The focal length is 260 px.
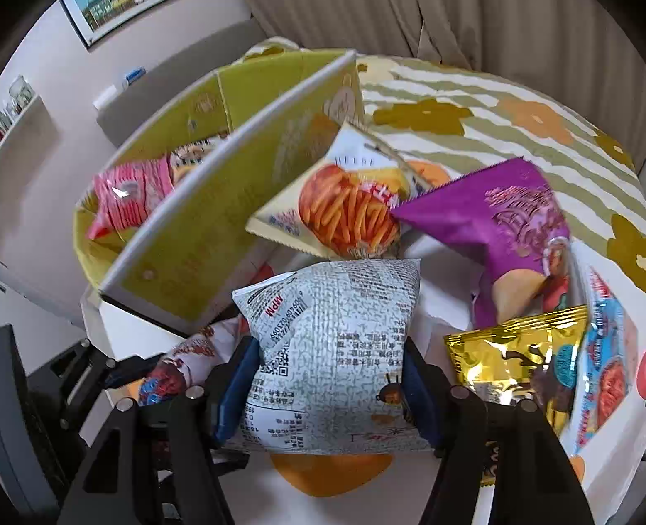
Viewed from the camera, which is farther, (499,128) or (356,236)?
(499,128)

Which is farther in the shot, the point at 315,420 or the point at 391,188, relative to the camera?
the point at 391,188

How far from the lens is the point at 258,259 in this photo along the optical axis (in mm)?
221

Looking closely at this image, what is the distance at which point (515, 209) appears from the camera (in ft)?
0.366

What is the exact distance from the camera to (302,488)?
0.130 m

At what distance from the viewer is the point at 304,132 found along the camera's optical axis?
7.26 inches

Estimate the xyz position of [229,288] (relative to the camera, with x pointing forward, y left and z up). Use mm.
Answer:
(205, 79, -21)

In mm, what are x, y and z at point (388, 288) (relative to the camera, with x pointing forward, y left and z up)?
(106, -28, -11)

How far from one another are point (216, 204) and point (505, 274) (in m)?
0.173

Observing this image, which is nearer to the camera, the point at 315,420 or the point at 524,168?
the point at 315,420

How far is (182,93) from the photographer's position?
0.915 ft

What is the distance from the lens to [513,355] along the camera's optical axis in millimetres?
98

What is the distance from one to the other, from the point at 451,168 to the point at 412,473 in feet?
1.727

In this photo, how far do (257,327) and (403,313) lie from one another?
0.210 feet

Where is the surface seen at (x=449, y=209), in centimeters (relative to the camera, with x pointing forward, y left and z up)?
(13.1, -7.2, 3.1)

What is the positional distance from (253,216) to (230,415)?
13.5 cm

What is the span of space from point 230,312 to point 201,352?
7.1 cm

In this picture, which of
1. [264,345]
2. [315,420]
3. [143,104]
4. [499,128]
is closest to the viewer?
[315,420]

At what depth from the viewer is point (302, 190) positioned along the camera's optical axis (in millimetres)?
162

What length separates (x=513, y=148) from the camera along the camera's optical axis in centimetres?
46.8

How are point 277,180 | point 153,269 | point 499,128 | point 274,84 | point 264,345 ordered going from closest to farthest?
1. point 264,345
2. point 153,269
3. point 277,180
4. point 274,84
5. point 499,128

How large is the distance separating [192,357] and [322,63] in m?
0.309

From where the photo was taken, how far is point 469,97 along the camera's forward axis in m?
0.603
